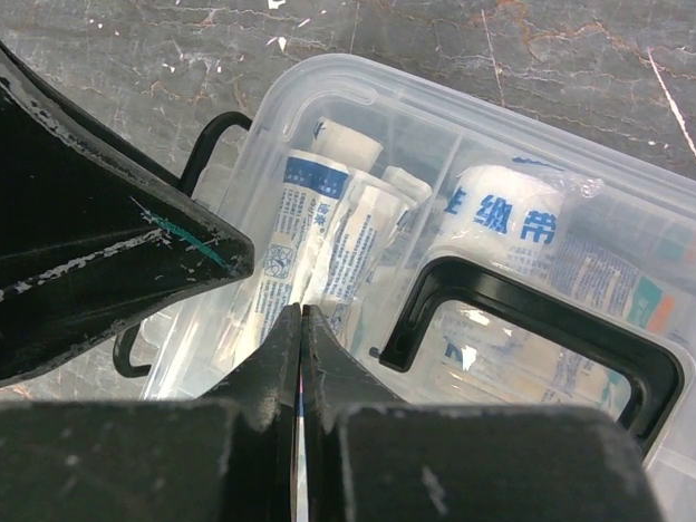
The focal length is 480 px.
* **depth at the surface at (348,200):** 15.7 cm
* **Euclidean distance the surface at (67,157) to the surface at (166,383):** 8.9 cm
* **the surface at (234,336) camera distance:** 16.3 cm
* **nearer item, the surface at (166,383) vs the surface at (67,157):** the surface at (67,157)
